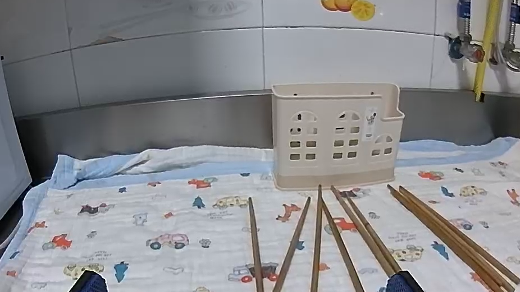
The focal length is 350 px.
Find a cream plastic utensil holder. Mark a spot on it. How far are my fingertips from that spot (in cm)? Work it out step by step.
Where the fingertips would meet: pixel (245, 267), depth: about 13.1 cm
Cream plastic utensil holder: pixel (337, 135), depth: about 46.6 cm
Ahead = object depth - fingertip depth = 46.6 - 13.1 = 33.5 cm
Right of the fingertips: about 12.6 cm
Down from the fingertips: about -9.2 cm
Distance = sqrt(ahead^2 + right^2 + down^2) = sqrt(33.5^2 + 12.6^2 + (-9.2)^2) = 37.0 cm
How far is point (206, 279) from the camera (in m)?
0.354
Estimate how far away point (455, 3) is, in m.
0.520
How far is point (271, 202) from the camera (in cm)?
48.0
